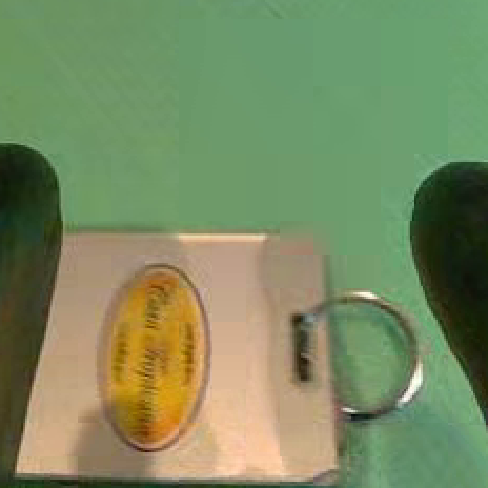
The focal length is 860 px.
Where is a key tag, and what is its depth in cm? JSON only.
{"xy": [175, 356], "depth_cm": 17.6}
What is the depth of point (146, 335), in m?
0.179
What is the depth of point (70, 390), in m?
0.175
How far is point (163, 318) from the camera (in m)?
0.181
